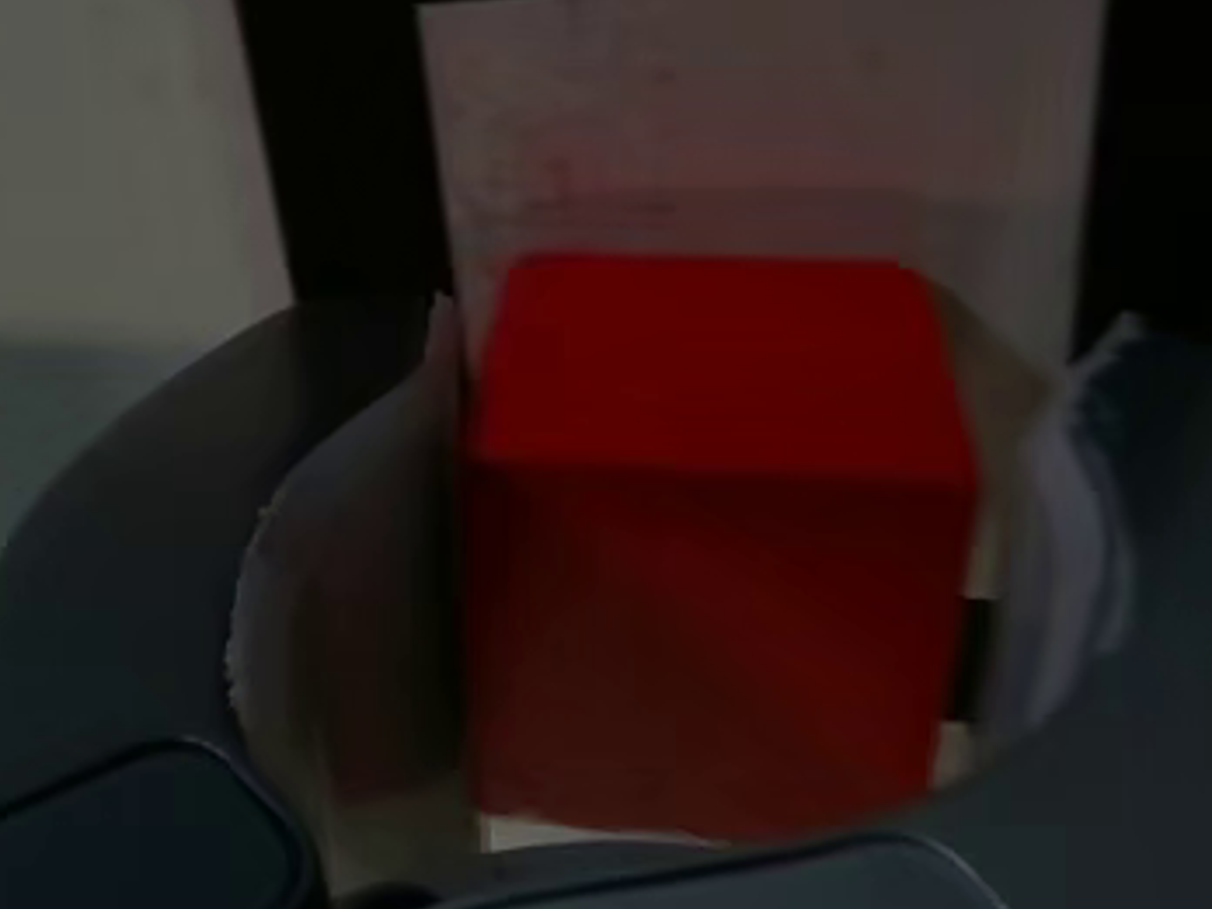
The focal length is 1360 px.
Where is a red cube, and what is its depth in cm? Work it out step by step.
Pixel: (715, 541)
Endpoints: (464, 546), (969, 546)
Apparent size = 969 − 464 = 505 px
True size ≈ 3.9 cm
Distance from the camera = focal length × true size ÷ apparent size = 1360 × 3.9 ÷ 505 = 10.5 cm
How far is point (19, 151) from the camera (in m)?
0.145
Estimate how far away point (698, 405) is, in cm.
11.3
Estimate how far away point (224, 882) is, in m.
0.067
